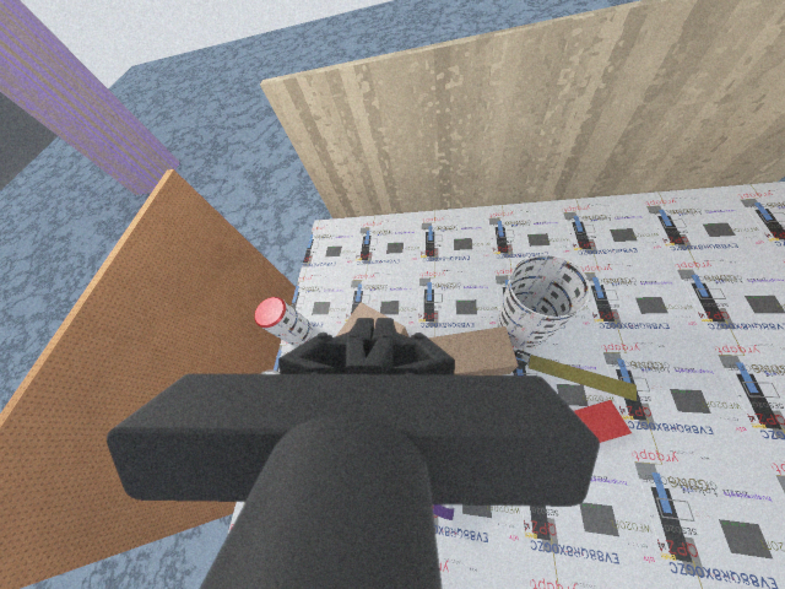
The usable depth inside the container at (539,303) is 160 millimetres.
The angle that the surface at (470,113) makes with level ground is 90°.
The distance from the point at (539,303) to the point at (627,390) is 193 millimetres.
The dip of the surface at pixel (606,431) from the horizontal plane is 0°.
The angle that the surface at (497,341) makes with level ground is 0°.
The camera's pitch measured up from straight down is 30°.
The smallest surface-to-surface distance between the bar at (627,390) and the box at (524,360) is 10 millimetres.
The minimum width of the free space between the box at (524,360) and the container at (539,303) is 20 millimetres.
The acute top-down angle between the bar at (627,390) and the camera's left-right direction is 21°.
